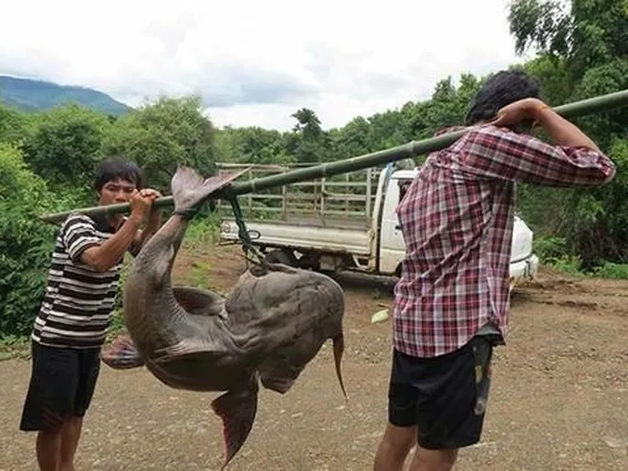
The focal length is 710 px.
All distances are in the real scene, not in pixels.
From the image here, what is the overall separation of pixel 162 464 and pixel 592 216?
11079 millimetres

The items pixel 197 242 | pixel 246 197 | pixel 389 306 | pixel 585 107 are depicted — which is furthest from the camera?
pixel 197 242

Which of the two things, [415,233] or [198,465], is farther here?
[198,465]

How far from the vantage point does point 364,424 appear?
5.01m

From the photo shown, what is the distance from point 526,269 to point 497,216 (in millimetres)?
7663

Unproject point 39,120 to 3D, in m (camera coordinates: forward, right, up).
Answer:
(26.87, -10.39, 4.37)

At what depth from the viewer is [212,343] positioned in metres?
2.12

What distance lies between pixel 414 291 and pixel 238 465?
2.38 meters

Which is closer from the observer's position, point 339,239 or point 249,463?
point 249,463

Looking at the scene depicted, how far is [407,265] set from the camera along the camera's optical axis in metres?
2.48

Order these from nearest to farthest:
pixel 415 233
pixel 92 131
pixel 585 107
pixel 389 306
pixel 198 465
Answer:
1. pixel 585 107
2. pixel 415 233
3. pixel 198 465
4. pixel 389 306
5. pixel 92 131

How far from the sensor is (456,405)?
2360 millimetres

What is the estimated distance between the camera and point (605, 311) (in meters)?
9.41

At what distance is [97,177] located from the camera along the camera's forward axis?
3125mm

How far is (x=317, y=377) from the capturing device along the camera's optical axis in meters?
6.17

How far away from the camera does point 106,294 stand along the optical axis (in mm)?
3190

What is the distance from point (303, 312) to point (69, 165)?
24081 millimetres

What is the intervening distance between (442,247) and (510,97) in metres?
0.52

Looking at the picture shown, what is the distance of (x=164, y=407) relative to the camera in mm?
5447

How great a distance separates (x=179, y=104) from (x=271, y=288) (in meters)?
29.0

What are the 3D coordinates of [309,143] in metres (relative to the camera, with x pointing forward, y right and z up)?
(28.86, -0.19, 3.75)

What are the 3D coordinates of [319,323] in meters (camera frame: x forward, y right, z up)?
(2.20, 0.02, -0.27)

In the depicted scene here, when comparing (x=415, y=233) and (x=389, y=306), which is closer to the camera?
(x=415, y=233)
